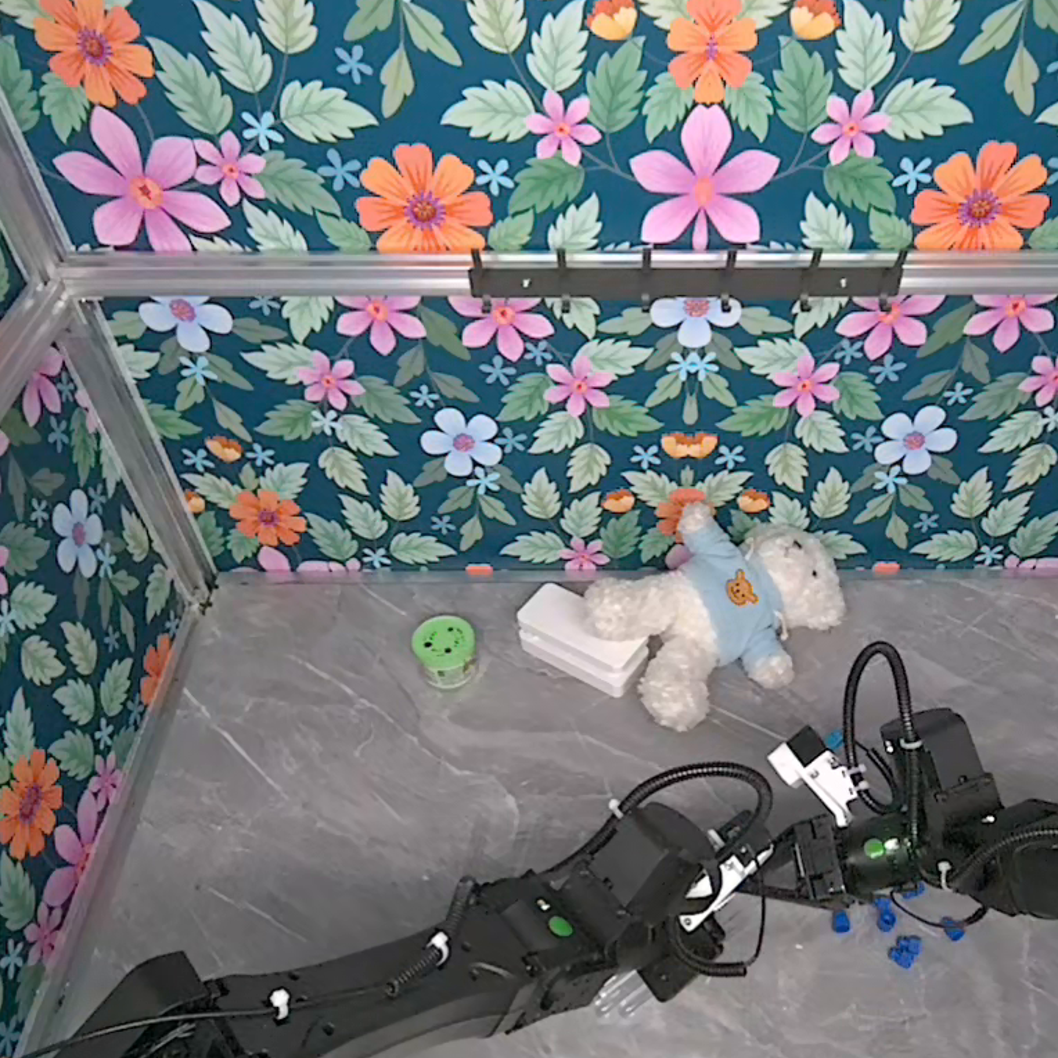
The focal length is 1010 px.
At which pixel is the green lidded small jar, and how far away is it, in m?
(446, 650), 1.102 m
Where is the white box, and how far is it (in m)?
(556, 629), 1.118 m
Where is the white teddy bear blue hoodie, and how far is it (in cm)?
(737, 601), 109.5 cm
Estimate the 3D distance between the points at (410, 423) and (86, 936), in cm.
61.3
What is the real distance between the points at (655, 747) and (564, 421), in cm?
36.6
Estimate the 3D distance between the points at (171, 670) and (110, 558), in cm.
16.8
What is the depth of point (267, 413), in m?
1.086
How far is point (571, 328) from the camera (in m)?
1.017
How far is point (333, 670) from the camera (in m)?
1.147
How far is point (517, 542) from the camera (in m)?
1.229
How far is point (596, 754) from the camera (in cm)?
107.0
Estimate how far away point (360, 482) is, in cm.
115.9
